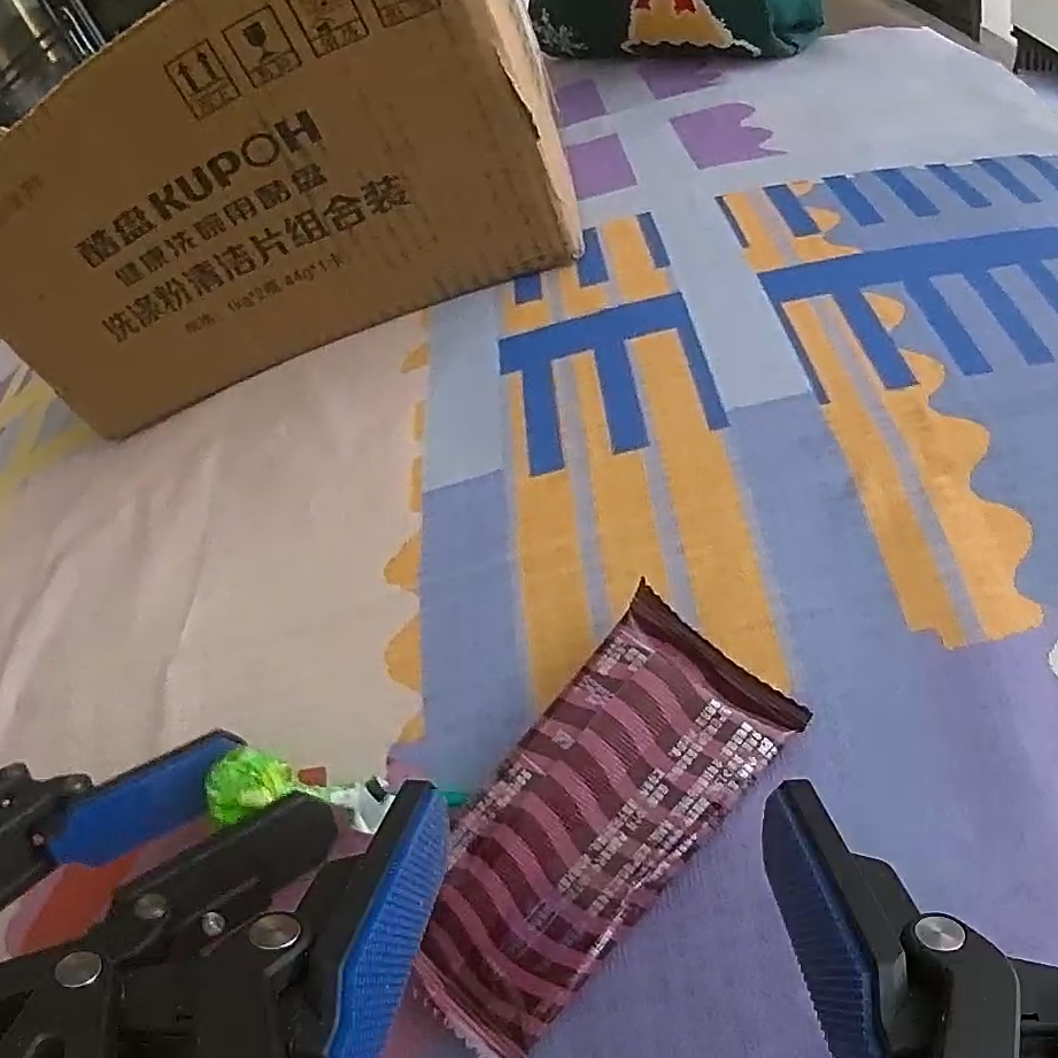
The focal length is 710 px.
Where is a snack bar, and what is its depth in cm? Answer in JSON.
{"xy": [595, 882], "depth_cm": 12.6}
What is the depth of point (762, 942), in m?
0.120
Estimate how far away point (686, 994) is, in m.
0.118
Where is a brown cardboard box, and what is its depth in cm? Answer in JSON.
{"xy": [251, 228], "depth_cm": 18.8}
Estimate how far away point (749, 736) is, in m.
0.133
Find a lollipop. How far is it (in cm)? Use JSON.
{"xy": [245, 785], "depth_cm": 13.7}
